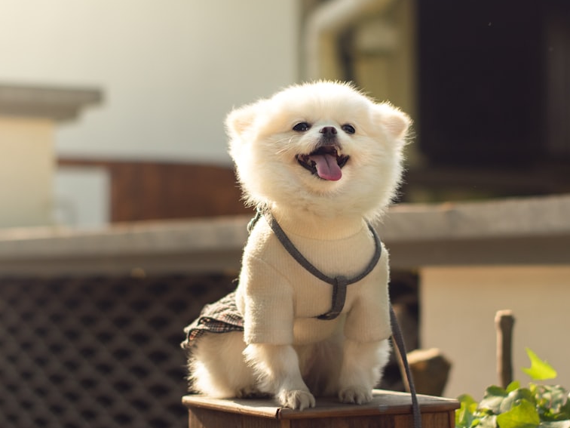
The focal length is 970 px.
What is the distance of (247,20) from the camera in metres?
8.57

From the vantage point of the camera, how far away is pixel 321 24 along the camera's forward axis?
7.65m

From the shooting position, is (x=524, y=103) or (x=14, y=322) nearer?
(x=14, y=322)

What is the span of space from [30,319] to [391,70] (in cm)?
419

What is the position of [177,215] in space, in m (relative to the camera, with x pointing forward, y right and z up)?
(8.07, -0.89, -0.01)

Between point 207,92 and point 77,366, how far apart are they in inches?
157

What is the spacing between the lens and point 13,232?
5.07m

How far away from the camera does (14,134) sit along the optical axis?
5.72m

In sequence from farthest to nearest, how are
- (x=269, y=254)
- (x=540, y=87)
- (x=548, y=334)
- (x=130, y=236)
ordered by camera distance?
(x=540, y=87)
(x=130, y=236)
(x=548, y=334)
(x=269, y=254)

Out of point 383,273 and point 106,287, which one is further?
point 106,287

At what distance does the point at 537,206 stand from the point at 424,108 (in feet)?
17.4

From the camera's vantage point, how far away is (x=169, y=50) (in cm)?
862

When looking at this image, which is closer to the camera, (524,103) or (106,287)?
(106,287)

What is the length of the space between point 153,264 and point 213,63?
4459mm

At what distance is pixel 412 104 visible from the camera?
326 inches

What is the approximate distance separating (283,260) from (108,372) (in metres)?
3.21

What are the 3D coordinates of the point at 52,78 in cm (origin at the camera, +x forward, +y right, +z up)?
(845, -202, 118)

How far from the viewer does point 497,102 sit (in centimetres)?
766

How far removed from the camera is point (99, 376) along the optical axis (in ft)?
16.0

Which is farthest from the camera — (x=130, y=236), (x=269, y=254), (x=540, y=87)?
(x=540, y=87)

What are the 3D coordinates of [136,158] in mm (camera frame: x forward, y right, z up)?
(8446, -1289, 480)

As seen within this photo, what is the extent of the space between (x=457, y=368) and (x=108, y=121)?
5658 millimetres

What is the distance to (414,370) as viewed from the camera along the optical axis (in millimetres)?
2789
